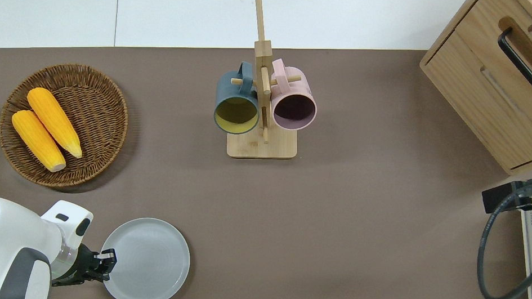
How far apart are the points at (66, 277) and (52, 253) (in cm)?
9.1
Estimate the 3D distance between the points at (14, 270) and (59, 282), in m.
0.250
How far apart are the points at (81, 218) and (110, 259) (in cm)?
12.1
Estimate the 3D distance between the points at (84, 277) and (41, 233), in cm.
20.8
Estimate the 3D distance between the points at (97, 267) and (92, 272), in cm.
1.3
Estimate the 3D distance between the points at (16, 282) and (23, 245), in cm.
5.4
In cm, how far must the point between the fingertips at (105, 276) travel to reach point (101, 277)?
3.0
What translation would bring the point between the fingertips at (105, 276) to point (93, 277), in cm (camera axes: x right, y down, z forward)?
-0.3, -0.7, -4.9
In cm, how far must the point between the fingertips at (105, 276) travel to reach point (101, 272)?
5.5
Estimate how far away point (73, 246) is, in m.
0.628
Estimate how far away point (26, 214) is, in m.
0.536
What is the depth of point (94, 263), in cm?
71.5
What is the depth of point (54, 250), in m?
0.588
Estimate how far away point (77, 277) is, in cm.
67.9
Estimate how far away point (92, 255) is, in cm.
70.1
